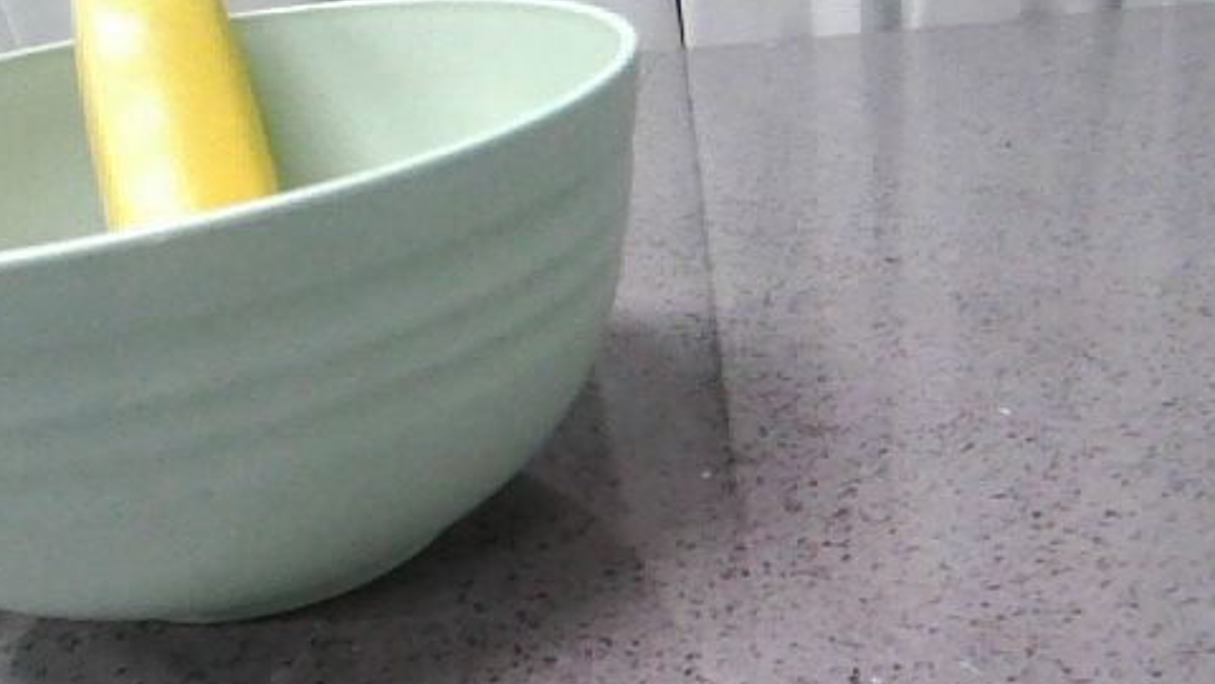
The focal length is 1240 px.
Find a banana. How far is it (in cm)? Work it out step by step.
Location: (168, 97)
Opposite edges: (82, 95), (240, 61)
Span in the image = √((240 − 82)² + (95 − 61)²) = 162 px
Physical span ≈ 3.7 cm
Depth = focal length × physical span ÷ span in the image = 1240 × 3.7 ÷ 162 = 28.3 cm
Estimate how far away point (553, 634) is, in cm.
25.0
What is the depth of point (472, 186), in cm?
19.8
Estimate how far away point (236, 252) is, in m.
0.179
